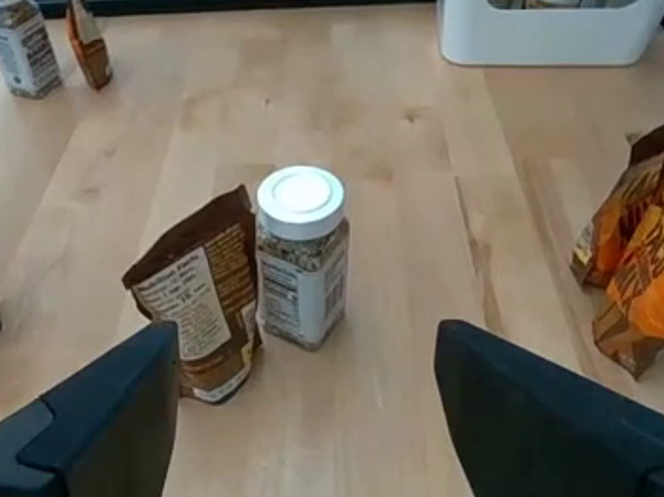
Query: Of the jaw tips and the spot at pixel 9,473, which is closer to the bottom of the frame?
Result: the spot at pixel 9,473
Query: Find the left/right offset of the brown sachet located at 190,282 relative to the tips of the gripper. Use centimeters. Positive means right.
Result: -3.9
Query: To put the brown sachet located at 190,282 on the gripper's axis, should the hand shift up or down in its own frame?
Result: down
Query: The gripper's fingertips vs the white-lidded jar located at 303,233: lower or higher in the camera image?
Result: lower
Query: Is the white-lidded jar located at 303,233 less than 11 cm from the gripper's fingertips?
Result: no
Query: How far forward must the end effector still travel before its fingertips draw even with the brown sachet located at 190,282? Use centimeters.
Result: 17.9
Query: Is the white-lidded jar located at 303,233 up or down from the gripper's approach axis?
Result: down
